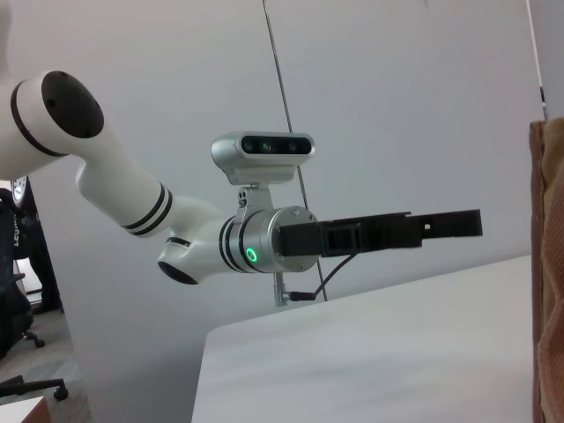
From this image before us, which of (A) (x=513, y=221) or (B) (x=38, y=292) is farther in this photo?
(B) (x=38, y=292)

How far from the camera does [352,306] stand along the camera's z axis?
0.790 m

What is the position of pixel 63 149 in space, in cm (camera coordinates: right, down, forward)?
(-18.8, -5.3, 45.0)

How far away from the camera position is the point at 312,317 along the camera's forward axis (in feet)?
2.530

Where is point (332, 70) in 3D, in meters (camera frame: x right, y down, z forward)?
(0.069, -0.218, 0.823)

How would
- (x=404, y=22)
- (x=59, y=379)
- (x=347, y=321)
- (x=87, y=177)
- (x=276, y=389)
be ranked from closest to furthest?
(x=87, y=177) < (x=276, y=389) < (x=347, y=321) < (x=404, y=22) < (x=59, y=379)

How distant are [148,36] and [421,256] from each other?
542 millimetres

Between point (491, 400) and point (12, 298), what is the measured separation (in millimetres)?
2584

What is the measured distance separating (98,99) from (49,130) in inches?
15.47

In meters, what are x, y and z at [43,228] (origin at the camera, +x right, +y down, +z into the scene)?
(-0.367, 0.024, 0.808)

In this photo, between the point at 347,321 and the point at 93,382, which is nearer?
the point at 347,321

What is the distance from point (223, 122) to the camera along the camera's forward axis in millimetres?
818

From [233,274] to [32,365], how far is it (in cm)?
295.5

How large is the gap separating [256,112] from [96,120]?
0.384 metres

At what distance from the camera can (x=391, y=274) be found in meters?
0.862

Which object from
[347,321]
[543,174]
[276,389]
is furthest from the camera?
[347,321]

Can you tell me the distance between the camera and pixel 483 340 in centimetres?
57.8

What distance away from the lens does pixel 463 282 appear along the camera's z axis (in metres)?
0.793

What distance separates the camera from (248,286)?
0.841 meters

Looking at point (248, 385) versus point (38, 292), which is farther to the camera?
point (38, 292)

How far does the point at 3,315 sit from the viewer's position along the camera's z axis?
245.0 cm

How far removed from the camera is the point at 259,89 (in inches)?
32.17

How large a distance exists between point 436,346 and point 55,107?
1.457ft
